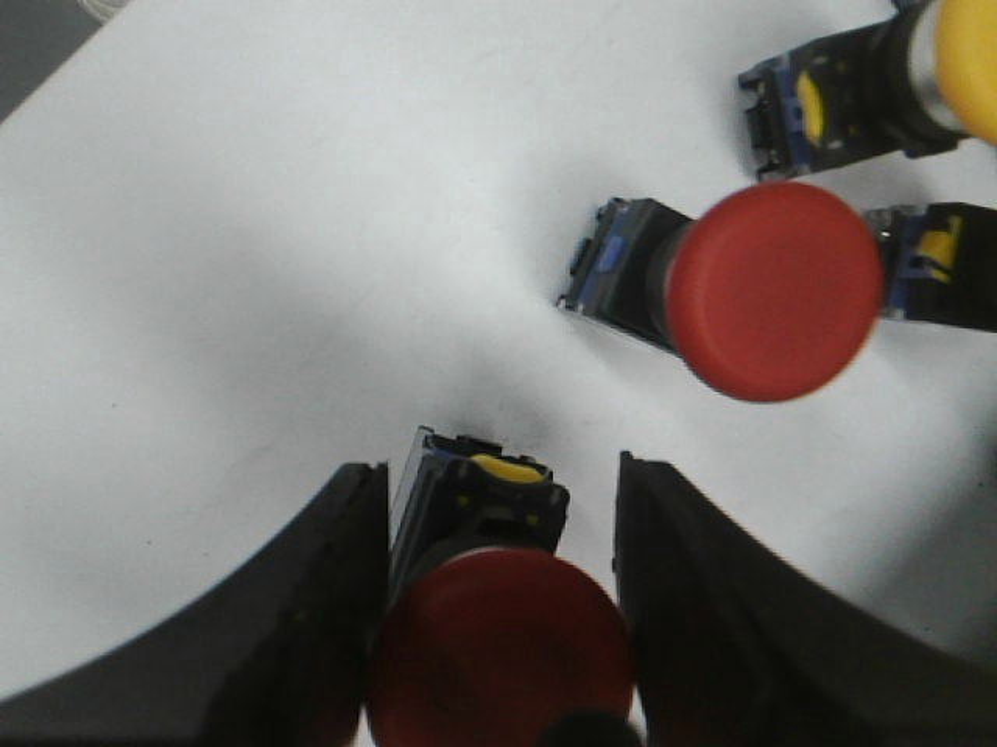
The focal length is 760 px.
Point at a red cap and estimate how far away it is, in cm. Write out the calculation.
Location: (773, 284)
Endpoints: (693, 370), (853, 211)
Apparent size = √((853 − 693)² + (370 − 211)²) = 226 px
Real size ≈ 3.8 cm
Depth = focal length × real size ÷ apparent size = 760 × 3.8 ÷ 226 = 12.8 cm
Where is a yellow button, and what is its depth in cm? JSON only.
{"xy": [963, 89], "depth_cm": 13.2}
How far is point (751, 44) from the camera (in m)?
0.203
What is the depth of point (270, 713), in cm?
7.1
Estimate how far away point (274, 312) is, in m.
0.190
